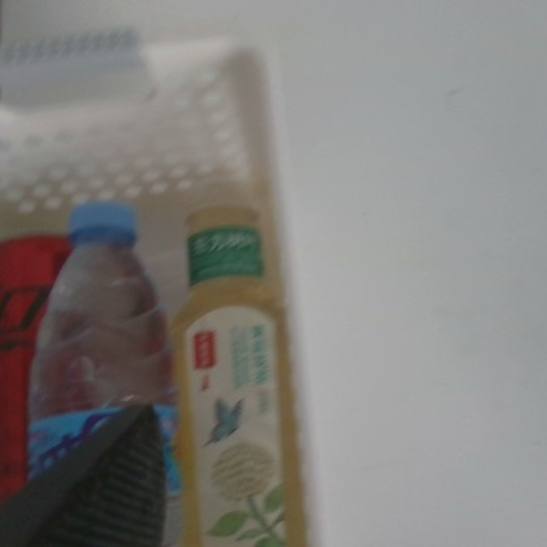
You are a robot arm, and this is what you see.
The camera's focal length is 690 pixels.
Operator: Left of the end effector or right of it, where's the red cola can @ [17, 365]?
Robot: Confirmed: left.
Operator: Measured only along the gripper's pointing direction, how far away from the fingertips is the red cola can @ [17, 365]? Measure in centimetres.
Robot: The red cola can @ [17, 365]: 21 cm.
